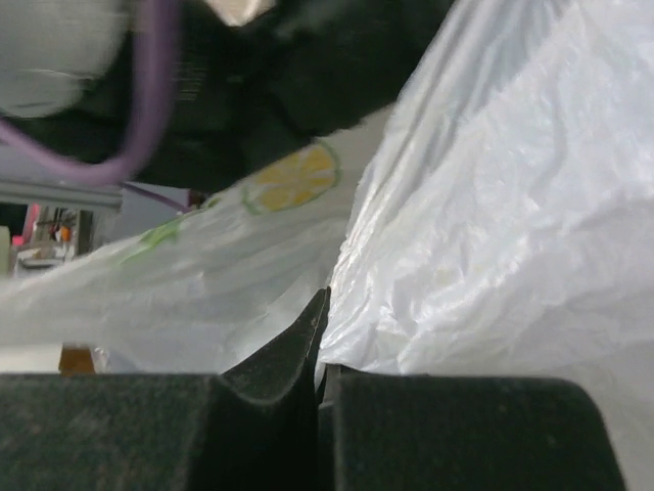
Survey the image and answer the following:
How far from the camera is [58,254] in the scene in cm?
93.6

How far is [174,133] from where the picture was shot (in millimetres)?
170

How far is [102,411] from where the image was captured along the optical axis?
32mm

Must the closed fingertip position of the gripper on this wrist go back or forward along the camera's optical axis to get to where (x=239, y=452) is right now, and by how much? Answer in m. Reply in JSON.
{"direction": "back", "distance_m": 0.107}

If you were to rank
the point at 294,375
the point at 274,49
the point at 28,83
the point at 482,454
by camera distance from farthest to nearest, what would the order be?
the point at 274,49 > the point at 28,83 > the point at 294,375 > the point at 482,454

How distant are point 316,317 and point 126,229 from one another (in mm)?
755

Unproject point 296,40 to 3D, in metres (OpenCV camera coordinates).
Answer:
(-0.011, -0.074, 0.161)

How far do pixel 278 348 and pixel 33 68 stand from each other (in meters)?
0.099

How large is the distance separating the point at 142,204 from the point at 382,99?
0.643 meters

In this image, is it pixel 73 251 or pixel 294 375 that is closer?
pixel 294 375

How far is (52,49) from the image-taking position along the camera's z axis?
0.117m

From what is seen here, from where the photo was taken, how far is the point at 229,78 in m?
0.160

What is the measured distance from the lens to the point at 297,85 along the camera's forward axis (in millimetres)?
167

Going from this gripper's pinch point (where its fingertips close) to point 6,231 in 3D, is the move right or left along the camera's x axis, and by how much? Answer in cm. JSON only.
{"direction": "left", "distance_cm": 63.5}

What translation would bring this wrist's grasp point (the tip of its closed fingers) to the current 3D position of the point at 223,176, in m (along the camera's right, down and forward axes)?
(-0.047, -0.048, 0.044)

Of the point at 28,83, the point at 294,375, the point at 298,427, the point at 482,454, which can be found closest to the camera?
the point at 482,454

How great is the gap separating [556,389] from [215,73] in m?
0.151

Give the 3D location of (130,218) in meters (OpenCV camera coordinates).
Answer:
(-0.334, -0.046, 0.771)

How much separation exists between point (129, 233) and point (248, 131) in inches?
26.20

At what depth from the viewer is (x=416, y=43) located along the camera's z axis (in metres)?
0.159

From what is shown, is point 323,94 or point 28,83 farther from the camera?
point 323,94

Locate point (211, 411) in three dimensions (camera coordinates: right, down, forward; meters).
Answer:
(-0.009, 0.013, 0.034)

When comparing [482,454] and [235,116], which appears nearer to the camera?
[482,454]

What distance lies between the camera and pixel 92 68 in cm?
11.8

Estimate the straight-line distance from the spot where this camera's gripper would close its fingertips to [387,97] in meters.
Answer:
0.086

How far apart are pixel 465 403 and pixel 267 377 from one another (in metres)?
0.050

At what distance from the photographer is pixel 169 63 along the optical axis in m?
0.131
